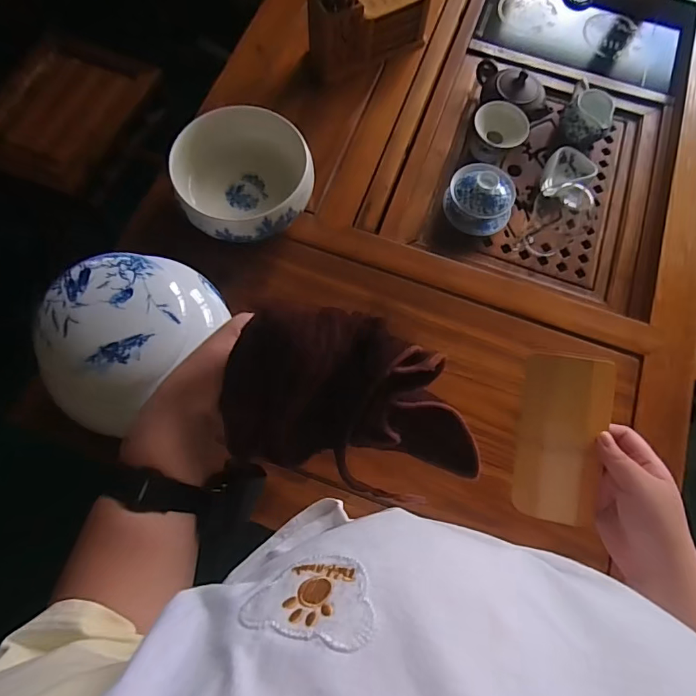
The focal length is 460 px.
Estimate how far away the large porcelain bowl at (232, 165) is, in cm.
64.6
